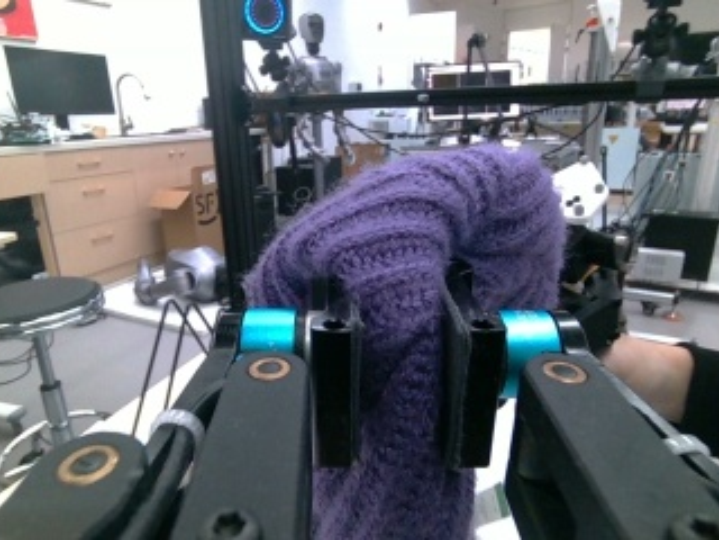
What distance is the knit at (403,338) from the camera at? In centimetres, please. 8.7 centimetres
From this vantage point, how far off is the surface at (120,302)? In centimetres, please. 257.2 centimetres
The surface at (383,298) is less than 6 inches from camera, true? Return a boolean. True
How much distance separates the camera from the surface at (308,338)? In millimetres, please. 83 millimetres
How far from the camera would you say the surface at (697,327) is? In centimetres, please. 226.0 centimetres
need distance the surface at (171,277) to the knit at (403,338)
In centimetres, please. 254.6 centimetres
